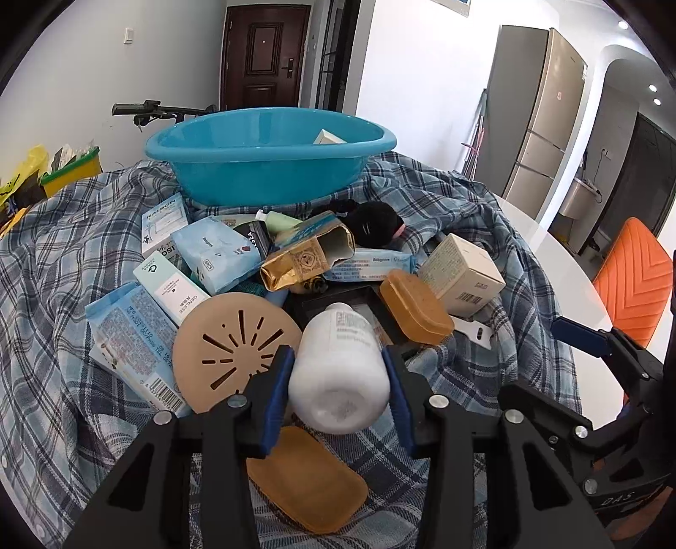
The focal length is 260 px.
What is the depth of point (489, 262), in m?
0.19
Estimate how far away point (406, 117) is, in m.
1.40
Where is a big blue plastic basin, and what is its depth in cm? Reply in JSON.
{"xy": [245, 157], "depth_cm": 18.4}
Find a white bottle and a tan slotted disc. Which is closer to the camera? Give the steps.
White bottle: pixel (339, 384), depth ≈ 8.6 cm
Tan slotted disc: pixel (228, 340), depth ≈ 12.9 cm
Depths: 8.6 < 12.9
Answer: white bottle
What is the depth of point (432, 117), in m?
1.41
